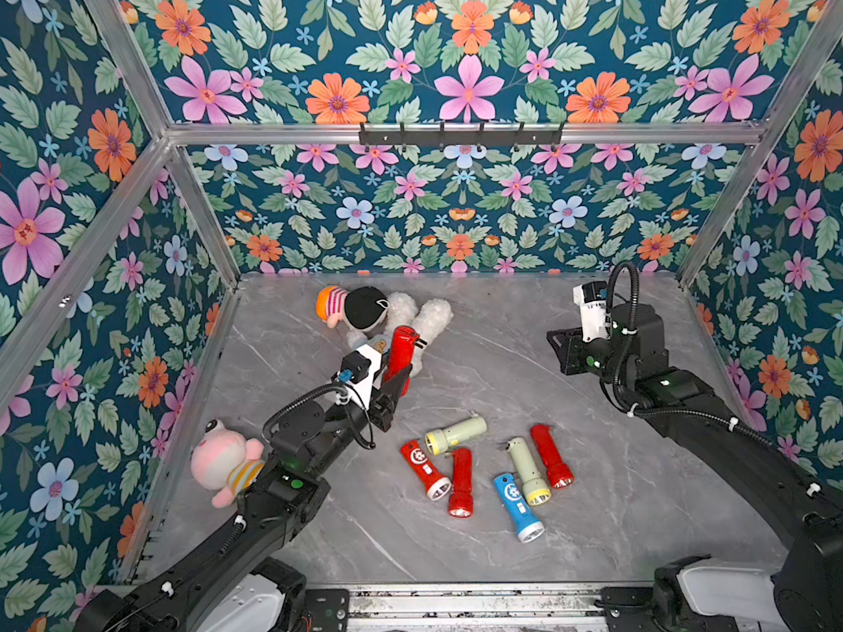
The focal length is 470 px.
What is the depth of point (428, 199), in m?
1.09
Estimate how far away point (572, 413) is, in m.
0.98
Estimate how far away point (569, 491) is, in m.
0.88
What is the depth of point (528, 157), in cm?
101.4
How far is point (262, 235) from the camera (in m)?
1.16
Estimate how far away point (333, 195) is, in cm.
108.2
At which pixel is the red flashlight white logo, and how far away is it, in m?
(438, 488), 0.851 m
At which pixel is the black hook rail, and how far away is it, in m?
(545, 134), 0.931 m
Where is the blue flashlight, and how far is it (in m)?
(530, 529), 0.796 m
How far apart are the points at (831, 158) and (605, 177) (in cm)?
38.5
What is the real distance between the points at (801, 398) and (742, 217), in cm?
40.9
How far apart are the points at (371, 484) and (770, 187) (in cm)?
99.3
